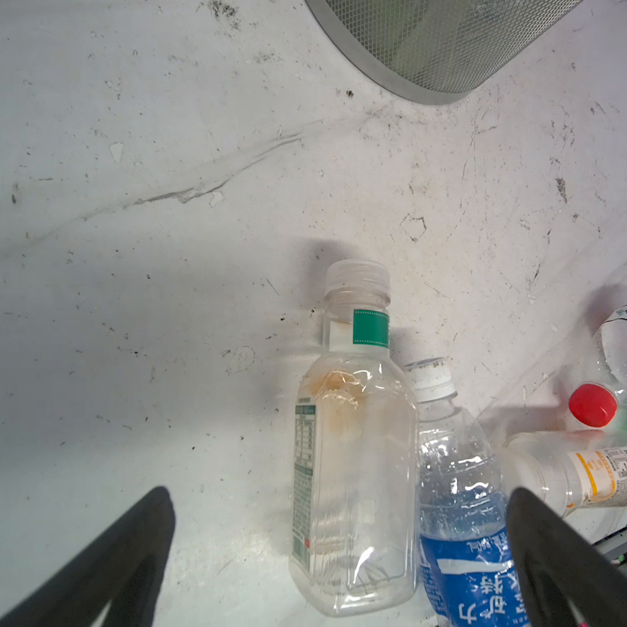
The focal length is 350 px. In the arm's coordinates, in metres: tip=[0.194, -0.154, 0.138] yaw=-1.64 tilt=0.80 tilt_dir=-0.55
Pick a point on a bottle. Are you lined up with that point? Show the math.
Bottle: pixel (354, 558)
Going straight down, the gripper lands at: (245, 451)
Error right in the picture: about 0.041 m
Error up in the picture: about -0.040 m
Picture right, in the arm's axes = (cos(yaw), sin(yaw)) = (cos(-1.64), sin(-1.64)) = (-0.069, -0.998)
Picture up, in the arm's axes = (-sin(yaw), cos(yaw)) = (0.998, -0.069)
Move = error right * picture right + error up * picture up = 0.041 * (-0.069, -0.998) + (-0.040) * (0.998, -0.069) = (-0.043, -0.038) m
Goal = tip + move = (0.194, -0.154) + (-0.043, -0.038) = (0.151, -0.192) m
Length of the move = sqrt((-0.043)^2 + (-0.038)^2) = 0.057 m
Lined up (within 0.02 m)? 0.057 >= 0.02, so no
